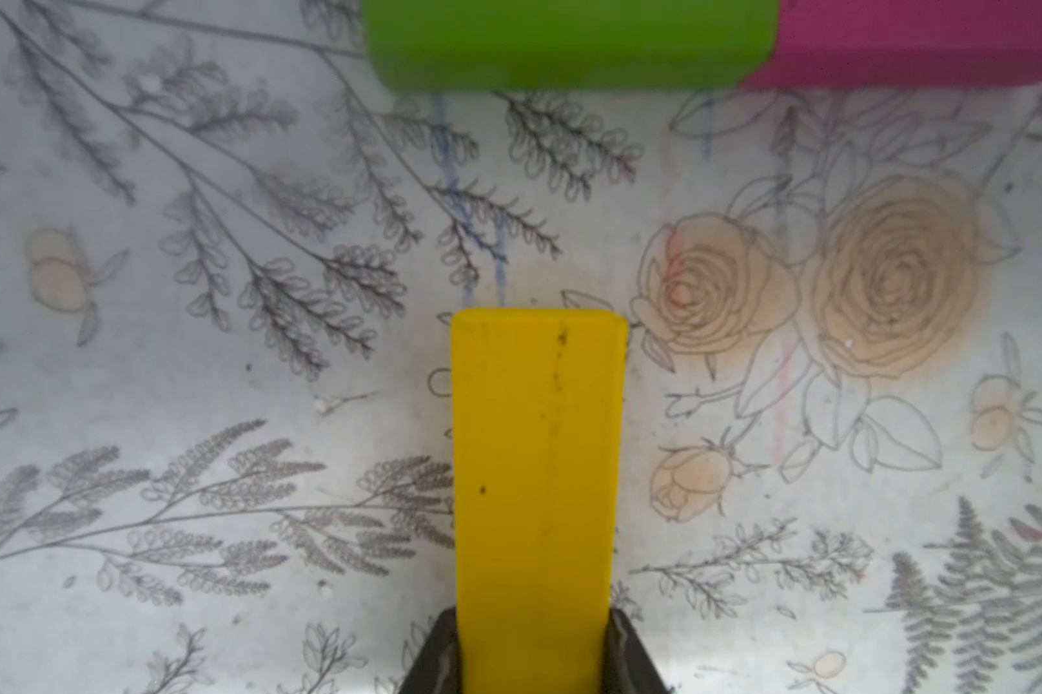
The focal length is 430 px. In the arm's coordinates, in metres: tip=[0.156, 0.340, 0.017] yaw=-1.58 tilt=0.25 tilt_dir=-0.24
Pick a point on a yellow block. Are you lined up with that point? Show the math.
Yellow block: pixel (544, 648)
Spot straight below the gripper: (534, 634)
Error right in the picture ≈ 0.002 m
Error up in the picture ≈ 0.006 m (measured in the arm's xy plane; from this camera angle, the point appears below the landing spot)
Picture right, in the arm's axes = (cos(yaw), sin(yaw)) = (cos(-1.58), sin(-1.58)) = (-0.009, -1.000)
Picture up, in the arm's axes = (-sin(yaw), cos(yaw)) = (1.000, -0.009)
Move = error right × picture right + error up × picture up = 0.002 × (-0.009, -1.000) + 0.006 × (1.000, -0.009) = (0.006, -0.002) m
Goal = tip + move = (0.156, 0.340) + (0.006, -0.002) = (0.162, 0.338) m
Length of the move = √(0.006² + (-0.002)²) = 0.006 m
Lined up (within 0.02 m)? 0.006 < 0.02, so yes
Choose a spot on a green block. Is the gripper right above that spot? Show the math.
Green block: pixel (436, 44)
Spot straight below the gripper: (534, 634)
Error right in the picture ≈ -0.015 m
Error up in the picture ≈ 0.101 m
Picture right, in the arm's axes = (cos(yaw), sin(yaw)) = (cos(-1.58), sin(-1.58)) = (-0.009, -1.000)
Picture up, in the arm's axes = (-sin(yaw), cos(yaw)) = (1.000, -0.009)
Move = error right × picture right + error up × picture up = -0.015 × (-0.009, -1.000) + 0.101 × (1.000, -0.009) = (0.101, 0.014) m
Goal = tip + move = (0.156, 0.340) + (0.101, 0.014) = (0.257, 0.354) m
Length of the move = √(0.101² + 0.014²) = 0.102 m
Lined up (within 0.02 m)? 0.102 ≥ 0.02, so no
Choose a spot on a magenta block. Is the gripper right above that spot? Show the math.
Magenta block: pixel (845, 44)
Spot straight below the gripper: (534, 634)
Error right in the picture ≈ 0.047 m
Error up in the picture ≈ 0.103 m
Picture right, in the arm's axes = (cos(yaw), sin(yaw)) = (cos(-1.58), sin(-1.58)) = (-0.009, -1.000)
Picture up, in the arm's axes = (-sin(yaw), cos(yaw)) = (1.000, -0.009)
Move = error right × picture right + error up × picture up = 0.047 × (-0.009, -1.000) + 0.103 × (1.000, -0.009) = (0.103, -0.048) m
Goal = tip + move = (0.156, 0.340) + (0.103, -0.048) = (0.259, 0.292) m
Length of the move = √(0.103² + (-0.048)²) = 0.114 m
Lined up (within 0.02 m)? 0.114 ≥ 0.02, so no
